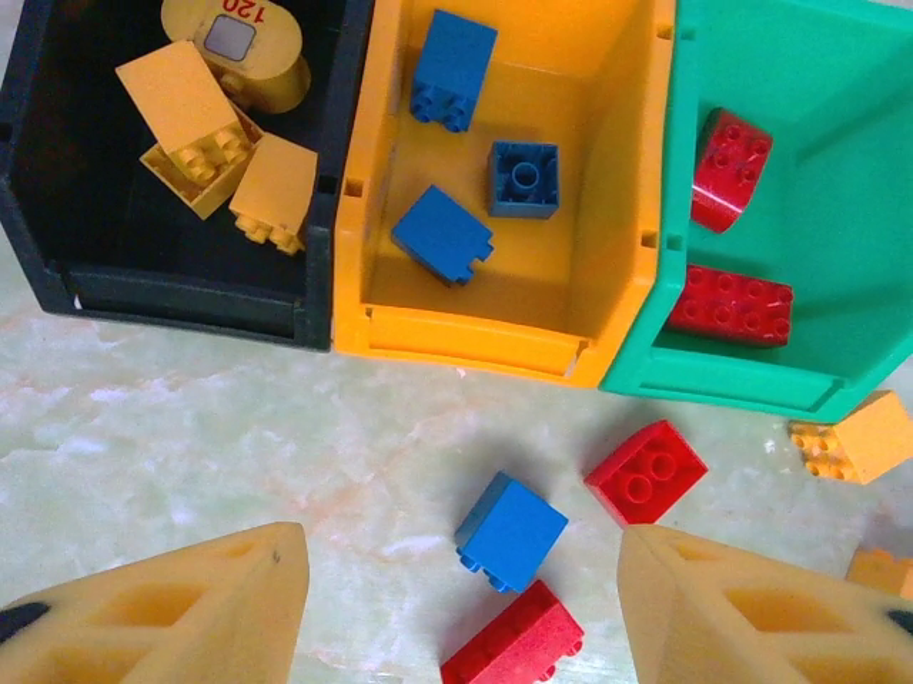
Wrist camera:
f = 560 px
### how far forward must the claw go to be level with the yellow brick @ 856,438
Round it. Use a full sentence.
Looking down the gripper's axis, the fingertips are behind the yellow brick @ 856,438 by 6 inches.

### In the left-right direction, how far is the yellow brick @ 856,438 from the fingers? Round it. Use a full sentence.
Measured left/right from the fingertips, the yellow brick @ 856,438 sits 7 inches to the right.

### Left of the end effector or right of it, where's the red brick @ 645,472? Use a full sentence.
To line up with the red brick @ 645,472, the gripper must shift right.

### Can you tell me the distance from the gripper's fingers to the blue brick @ 509,532? Round it. Use a full sentence.
The gap between the jaw tips and the blue brick @ 509,532 is about 6 inches.

### How much reach is still needed along the approach axis to get level with the black bin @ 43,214? Round it. Use a full sentence.
To be level with the black bin, the gripper must still advance 5 inches.

